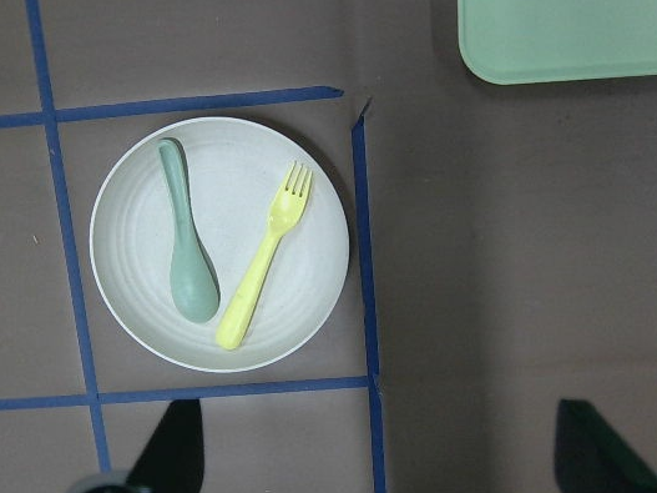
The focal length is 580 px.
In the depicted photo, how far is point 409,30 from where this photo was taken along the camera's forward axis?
437 mm

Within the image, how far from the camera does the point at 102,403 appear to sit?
0.510 meters

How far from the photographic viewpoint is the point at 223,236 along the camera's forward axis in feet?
1.549

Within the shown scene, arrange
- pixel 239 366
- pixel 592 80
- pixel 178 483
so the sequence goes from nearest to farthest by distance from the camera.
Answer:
pixel 178 483, pixel 592 80, pixel 239 366

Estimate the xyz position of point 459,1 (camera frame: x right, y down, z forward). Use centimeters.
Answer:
(9.8, -18.4, 43.2)

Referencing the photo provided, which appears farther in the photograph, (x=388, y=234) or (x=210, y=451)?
(x=210, y=451)

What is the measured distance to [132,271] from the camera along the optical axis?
1.568 ft

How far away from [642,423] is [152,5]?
527 mm

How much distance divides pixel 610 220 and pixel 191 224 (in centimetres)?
33.5

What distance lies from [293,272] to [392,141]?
0.132m

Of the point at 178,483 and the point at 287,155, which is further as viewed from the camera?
the point at 287,155

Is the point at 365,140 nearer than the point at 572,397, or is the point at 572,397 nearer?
the point at 365,140

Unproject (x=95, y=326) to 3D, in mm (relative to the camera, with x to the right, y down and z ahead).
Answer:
(-198, 68, 496)

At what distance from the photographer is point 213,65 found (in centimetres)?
44.7

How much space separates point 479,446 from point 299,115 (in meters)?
0.320

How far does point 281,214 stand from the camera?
0.455 m

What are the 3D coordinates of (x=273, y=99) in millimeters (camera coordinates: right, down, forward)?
(-43, -115, 452)

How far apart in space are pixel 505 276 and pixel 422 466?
182 mm

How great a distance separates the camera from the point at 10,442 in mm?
519

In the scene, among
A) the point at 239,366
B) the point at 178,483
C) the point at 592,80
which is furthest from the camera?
the point at 239,366

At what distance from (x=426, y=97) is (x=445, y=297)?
6.38 inches

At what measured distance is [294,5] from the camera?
1.427ft

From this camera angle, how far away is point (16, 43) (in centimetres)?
44.4
